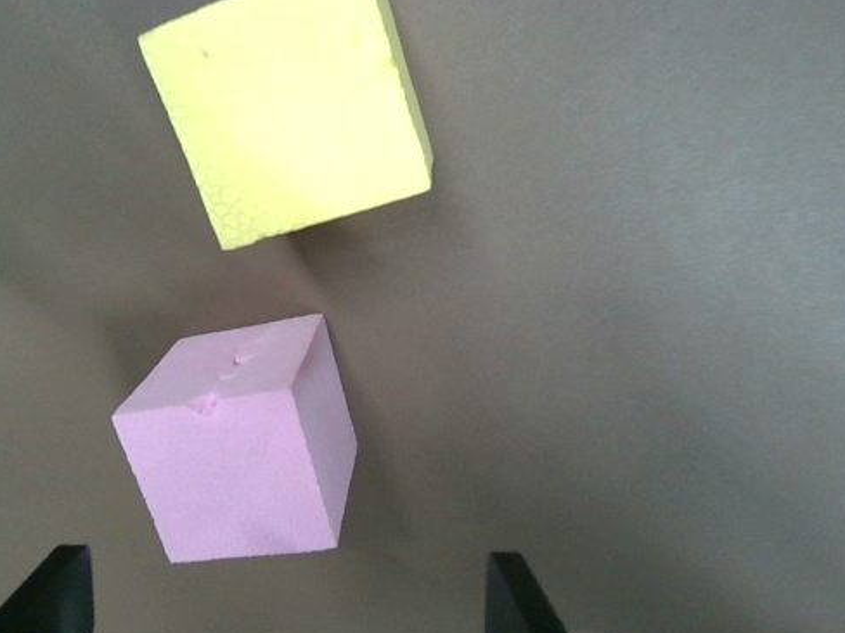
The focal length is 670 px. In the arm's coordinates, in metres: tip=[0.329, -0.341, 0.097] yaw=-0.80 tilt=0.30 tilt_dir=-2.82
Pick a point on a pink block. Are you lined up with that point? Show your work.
Pink block: pixel (236, 433)
Going straight down, the gripper lands at: (320, 474)
Offset right in the image: about -0.024 m
Offset up in the image: about 0.015 m
Image right, in the arm's axes = (cos(yaw), sin(yaw)) = (cos(-0.80), sin(-0.80)) = (0.697, -0.717)
Image up, in the arm's axes = (-sin(yaw), cos(yaw)) = (0.717, 0.697)
Move = offset right * image right + offset up * image up = -0.024 * (0.697, -0.717) + 0.015 * (0.717, 0.697) = (-0.006, 0.028) m
Target = tip + move = (0.329, -0.341) + (-0.006, 0.028) = (0.323, -0.313) m
Distance to move = sqrt((-0.006)^2 + 0.028^2) = 0.029 m
Lined up (within 0.02 m)? 0.029 >= 0.02, so no
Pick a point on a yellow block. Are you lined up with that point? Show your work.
Yellow block: pixel (283, 82)
Going straight down, the gripper lands at: (320, 474)
Offset right in the image: about -0.005 m
Offset up in the image: about 0.116 m
Image right, in the arm's axes = (cos(yaw), sin(yaw)) = (cos(-0.80), sin(-0.80)) = (0.697, -0.717)
Image up, in the arm's axes = (-sin(yaw), cos(yaw)) = (0.717, 0.697)
Move = offset right * image right + offset up * image up = -0.005 * (0.697, -0.717) + 0.116 * (0.717, 0.697) = (0.080, 0.084) m
Target = tip + move = (0.329, -0.341) + (0.080, 0.084) = (0.409, -0.257) m
Distance to move = sqrt(0.080^2 + 0.084^2) = 0.116 m
Lined up (within 0.02 m)? 0.116 >= 0.02, so no
